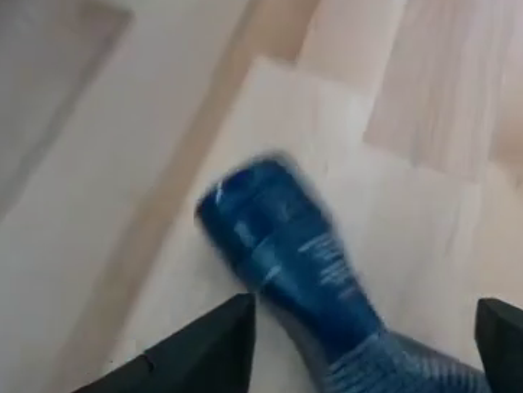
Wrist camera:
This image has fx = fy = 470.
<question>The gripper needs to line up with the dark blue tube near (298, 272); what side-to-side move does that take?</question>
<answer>left 16mm</answer>
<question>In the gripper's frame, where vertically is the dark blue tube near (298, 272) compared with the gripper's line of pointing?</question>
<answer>up 9mm</answer>
